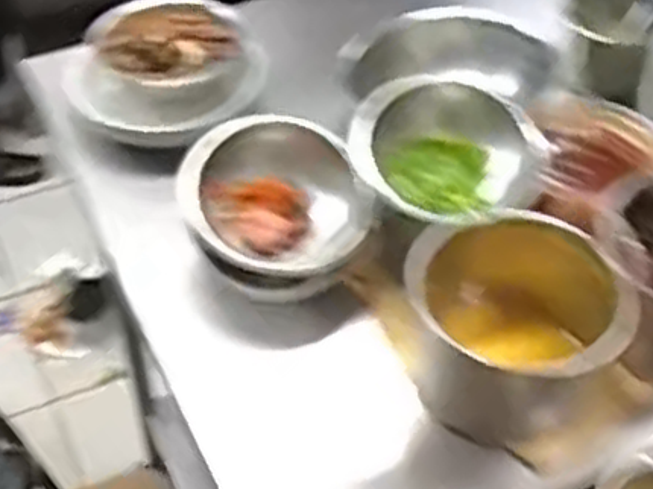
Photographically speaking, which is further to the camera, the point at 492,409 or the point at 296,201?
the point at 296,201

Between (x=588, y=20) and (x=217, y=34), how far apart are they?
17.49 inches

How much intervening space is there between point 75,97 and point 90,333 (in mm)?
907

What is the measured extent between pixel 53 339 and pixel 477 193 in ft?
4.619

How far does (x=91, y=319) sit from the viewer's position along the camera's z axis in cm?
197.8

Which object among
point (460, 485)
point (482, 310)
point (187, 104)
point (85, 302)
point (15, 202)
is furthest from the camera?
point (15, 202)

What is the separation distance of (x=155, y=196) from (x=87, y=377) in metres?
0.981

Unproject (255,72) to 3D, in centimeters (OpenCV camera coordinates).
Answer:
(-8.0, -19.5, 114.4)

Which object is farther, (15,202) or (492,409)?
(15,202)

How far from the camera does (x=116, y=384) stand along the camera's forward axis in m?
1.984

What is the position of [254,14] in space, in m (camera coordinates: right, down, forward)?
(-0.091, -0.290, 1.277)

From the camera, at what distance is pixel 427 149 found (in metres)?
0.983

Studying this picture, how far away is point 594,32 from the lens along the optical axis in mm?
1197

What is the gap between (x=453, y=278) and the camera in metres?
0.935

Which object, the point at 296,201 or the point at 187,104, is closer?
the point at 296,201

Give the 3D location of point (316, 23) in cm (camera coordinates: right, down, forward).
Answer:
(-1.3, -28.0, 128.4)

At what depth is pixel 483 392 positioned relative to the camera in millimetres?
861

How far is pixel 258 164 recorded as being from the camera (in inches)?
38.84

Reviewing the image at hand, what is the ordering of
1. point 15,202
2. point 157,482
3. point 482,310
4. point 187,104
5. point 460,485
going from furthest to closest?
point 15,202 → point 157,482 → point 187,104 → point 482,310 → point 460,485

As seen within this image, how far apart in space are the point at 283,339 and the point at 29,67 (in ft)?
1.725

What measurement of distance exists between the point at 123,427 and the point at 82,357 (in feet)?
0.545

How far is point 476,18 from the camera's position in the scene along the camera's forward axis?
3.652 feet

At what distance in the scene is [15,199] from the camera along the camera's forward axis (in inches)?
89.44
